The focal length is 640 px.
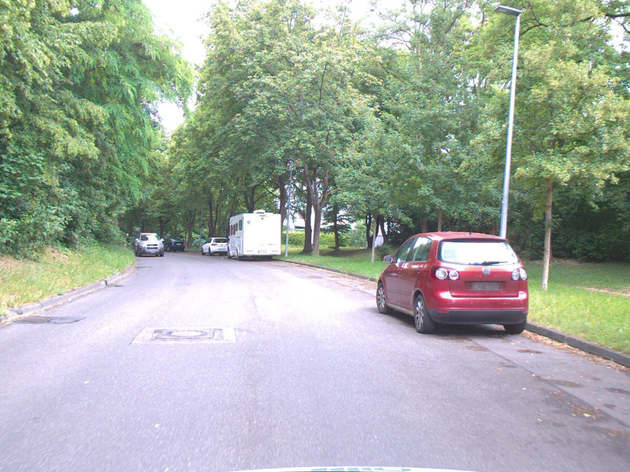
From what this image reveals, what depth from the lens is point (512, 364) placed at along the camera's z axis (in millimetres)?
7540

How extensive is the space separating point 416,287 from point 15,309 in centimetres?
675

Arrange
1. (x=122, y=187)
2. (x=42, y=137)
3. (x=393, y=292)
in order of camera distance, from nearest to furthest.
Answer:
1. (x=393, y=292)
2. (x=42, y=137)
3. (x=122, y=187)

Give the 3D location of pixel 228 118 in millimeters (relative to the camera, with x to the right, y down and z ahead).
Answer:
(-5316, -6923, 39243)

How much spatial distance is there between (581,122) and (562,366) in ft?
24.0

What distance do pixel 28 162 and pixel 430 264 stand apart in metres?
10.2

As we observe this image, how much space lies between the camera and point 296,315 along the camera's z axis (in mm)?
11594

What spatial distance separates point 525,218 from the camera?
31.0m

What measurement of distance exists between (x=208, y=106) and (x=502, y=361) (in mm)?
39512

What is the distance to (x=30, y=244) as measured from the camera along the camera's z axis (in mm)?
17913

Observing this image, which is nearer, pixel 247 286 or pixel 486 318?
pixel 486 318

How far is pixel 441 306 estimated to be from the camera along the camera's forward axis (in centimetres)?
959

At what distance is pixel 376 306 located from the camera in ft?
45.0

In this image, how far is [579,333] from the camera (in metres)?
9.20

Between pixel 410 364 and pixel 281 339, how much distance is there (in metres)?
2.20

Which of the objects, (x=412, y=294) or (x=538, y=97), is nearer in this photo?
(x=412, y=294)

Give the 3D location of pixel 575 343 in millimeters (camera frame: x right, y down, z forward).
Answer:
(3724, 1462, 9004)

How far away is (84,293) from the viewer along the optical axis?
15454 millimetres

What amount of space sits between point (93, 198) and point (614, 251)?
69.9ft

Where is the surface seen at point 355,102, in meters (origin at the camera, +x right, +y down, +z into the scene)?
(2.19, -6.90, 34.49)

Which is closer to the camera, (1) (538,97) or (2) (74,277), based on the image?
(1) (538,97)

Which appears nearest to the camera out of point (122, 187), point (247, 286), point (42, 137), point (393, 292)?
point (393, 292)

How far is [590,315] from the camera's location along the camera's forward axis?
10392mm
